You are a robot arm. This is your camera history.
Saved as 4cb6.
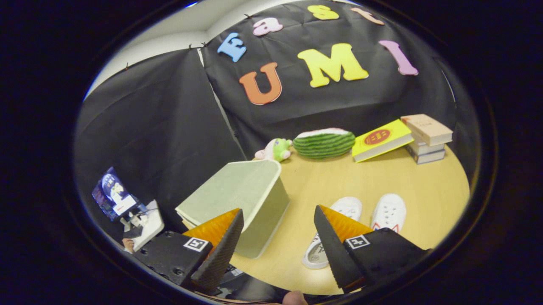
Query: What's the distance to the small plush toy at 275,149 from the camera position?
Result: 0.707 metres
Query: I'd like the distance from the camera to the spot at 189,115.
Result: 0.839 metres
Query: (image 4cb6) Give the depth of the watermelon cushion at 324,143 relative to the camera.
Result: 0.553 metres
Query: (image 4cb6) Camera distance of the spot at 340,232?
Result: 0.082 metres
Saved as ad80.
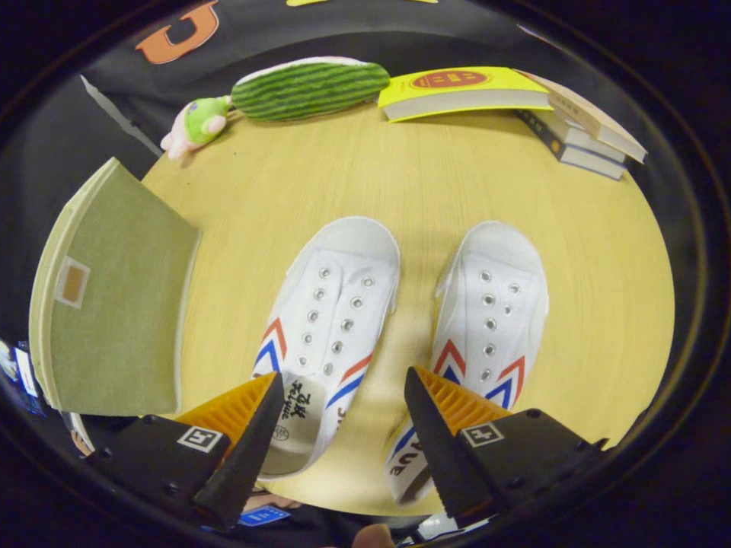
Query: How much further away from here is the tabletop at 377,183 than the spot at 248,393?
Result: 0.139 metres
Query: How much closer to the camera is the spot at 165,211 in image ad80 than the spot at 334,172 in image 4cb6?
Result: 0.309 metres
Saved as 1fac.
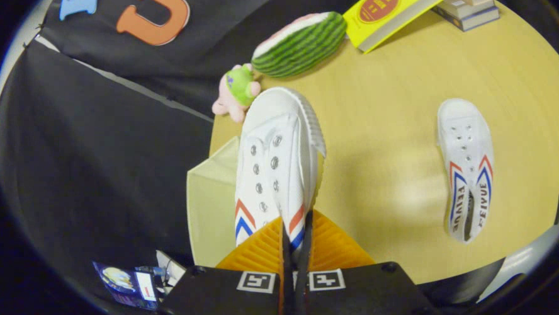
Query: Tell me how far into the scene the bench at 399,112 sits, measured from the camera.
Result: 0.318 metres
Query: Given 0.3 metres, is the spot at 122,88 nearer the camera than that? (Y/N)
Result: N
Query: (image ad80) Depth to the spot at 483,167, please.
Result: 0.232 metres
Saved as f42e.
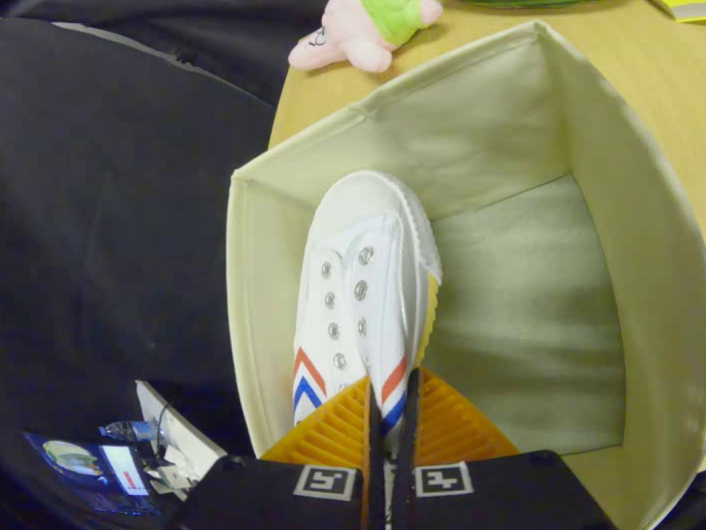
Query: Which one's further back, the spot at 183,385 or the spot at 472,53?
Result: the spot at 183,385
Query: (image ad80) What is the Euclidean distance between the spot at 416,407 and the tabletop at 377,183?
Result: 0.235 metres
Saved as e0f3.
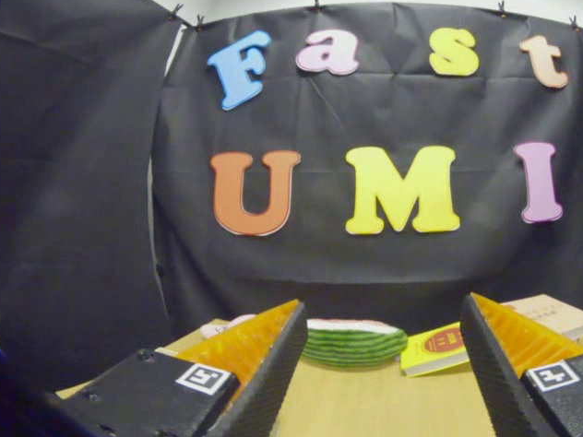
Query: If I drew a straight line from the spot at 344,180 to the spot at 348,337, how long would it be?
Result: 0.529 metres
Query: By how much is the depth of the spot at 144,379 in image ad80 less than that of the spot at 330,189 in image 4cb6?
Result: 0.276 metres
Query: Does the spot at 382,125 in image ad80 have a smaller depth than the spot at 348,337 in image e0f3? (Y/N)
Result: Y
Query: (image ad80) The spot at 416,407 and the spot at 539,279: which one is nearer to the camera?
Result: the spot at 416,407
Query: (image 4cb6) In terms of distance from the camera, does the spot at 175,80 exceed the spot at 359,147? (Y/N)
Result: Y
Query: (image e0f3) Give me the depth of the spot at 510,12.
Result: 0.677 metres
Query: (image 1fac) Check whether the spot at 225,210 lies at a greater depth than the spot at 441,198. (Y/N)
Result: Y
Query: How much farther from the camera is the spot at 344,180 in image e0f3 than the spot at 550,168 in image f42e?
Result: 0.695 metres
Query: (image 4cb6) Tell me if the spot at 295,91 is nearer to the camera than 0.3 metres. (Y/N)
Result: N
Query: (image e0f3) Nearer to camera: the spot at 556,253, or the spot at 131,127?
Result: the spot at 556,253
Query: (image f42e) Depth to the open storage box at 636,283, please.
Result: 0.121 metres
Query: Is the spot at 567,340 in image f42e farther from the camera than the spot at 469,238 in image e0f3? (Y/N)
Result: N
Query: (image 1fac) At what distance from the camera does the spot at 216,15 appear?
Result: 0.512 metres
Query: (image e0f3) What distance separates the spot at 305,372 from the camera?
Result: 0.659 metres
